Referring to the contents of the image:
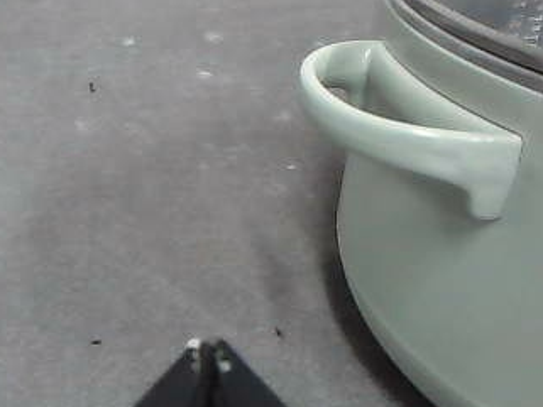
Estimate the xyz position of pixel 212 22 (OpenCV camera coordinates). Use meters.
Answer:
(-0.046, -0.142, 0.600)

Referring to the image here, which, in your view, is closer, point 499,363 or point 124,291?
point 499,363

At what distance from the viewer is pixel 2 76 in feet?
1.659

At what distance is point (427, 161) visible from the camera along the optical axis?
0.648ft

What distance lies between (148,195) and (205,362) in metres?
0.277

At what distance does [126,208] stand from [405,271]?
17.4cm

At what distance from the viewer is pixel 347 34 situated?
23.01 inches

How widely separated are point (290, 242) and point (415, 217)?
12.7 centimetres

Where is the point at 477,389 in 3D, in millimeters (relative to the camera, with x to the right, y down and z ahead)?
(62, 56, 238)

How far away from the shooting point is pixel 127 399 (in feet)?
0.902

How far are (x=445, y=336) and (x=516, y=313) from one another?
2.9cm

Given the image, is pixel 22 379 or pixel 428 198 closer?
pixel 428 198

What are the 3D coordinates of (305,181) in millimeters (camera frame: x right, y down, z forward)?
(18, -12, 406)

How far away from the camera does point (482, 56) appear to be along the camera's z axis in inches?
8.08

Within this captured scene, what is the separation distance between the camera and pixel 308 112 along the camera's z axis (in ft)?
0.708

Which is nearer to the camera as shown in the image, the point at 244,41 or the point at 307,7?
the point at 244,41

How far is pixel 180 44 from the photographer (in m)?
0.562

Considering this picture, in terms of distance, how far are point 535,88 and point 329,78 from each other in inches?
2.54

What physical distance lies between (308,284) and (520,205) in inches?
5.64

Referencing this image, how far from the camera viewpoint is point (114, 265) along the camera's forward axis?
0.340m

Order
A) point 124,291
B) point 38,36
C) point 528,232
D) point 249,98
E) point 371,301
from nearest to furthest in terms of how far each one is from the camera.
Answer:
1. point 528,232
2. point 371,301
3. point 124,291
4. point 249,98
5. point 38,36

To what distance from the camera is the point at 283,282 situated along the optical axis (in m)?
0.335

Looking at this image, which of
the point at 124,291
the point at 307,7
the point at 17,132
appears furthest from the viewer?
the point at 307,7
